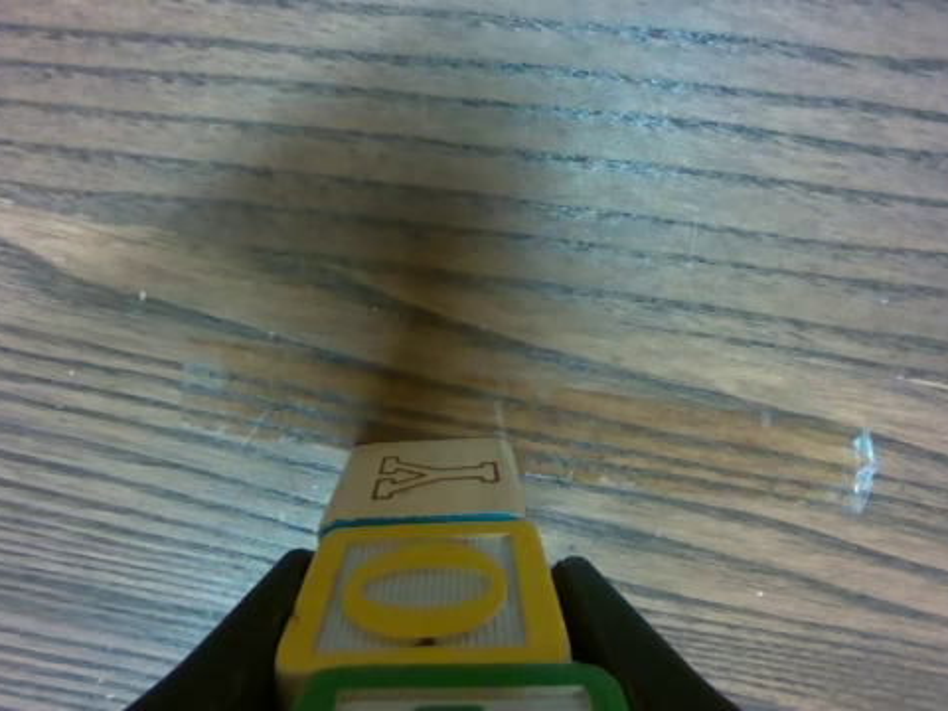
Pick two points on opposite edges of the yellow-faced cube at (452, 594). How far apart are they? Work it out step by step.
Physical size ≈ 3.0 cm
Endpoints: (291, 619), (550, 580)
Size in pixels = sqrt((550 - 291)^2 + (619 - 580)^2) = 262 px
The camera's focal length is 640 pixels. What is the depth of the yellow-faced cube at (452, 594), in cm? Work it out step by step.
Distance from the camera = focal length * physical size / size in pixels = 640 * 3.0 / 262 = 7.3 cm
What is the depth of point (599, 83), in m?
0.11
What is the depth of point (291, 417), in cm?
12.0
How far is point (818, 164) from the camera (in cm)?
11.0
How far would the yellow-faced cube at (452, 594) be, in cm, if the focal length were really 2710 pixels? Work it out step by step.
Distance from the camera = focal length * physical size / size in pixels = 2710 * 3.0 / 262 = 31.0 cm
